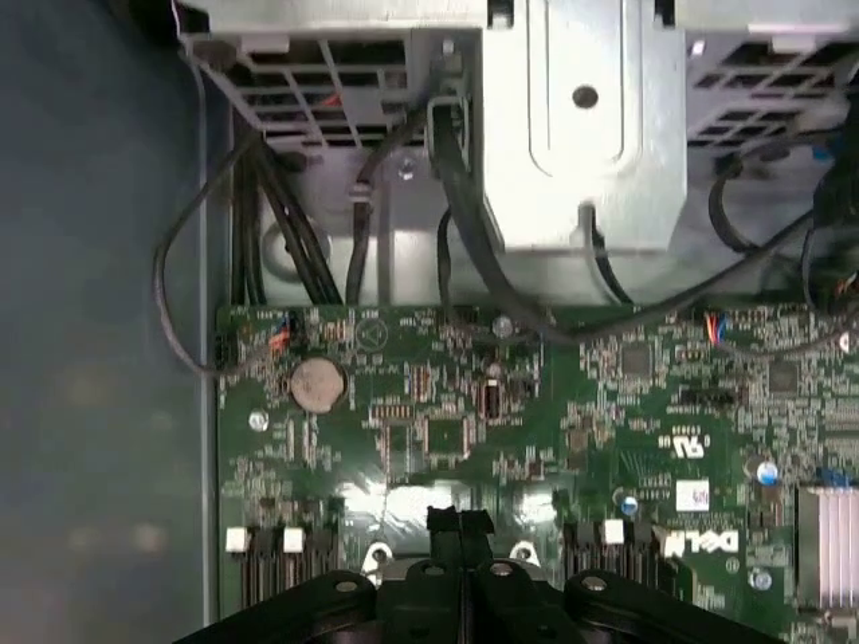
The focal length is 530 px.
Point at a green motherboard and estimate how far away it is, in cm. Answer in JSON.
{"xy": [371, 416], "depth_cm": 20.7}
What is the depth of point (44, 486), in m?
0.117
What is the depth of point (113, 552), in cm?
14.2
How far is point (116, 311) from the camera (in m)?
0.145
